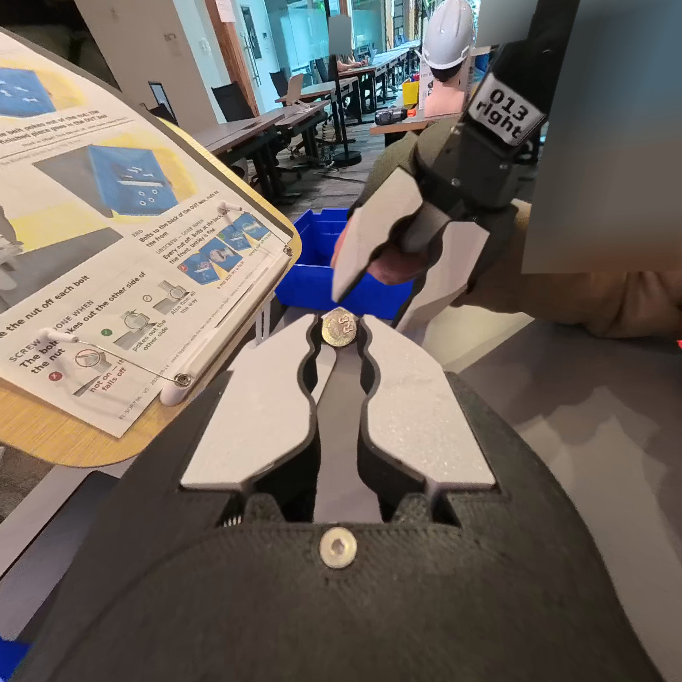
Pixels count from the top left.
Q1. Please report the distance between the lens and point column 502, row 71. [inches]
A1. 6.2 inches

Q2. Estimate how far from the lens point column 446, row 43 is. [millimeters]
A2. 1226 millimeters

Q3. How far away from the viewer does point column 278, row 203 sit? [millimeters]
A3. 3227 millimeters

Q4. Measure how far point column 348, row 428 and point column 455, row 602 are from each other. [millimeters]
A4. 332 millimeters

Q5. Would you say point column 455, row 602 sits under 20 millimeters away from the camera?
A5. no

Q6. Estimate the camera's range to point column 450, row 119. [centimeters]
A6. 19.7 centimeters

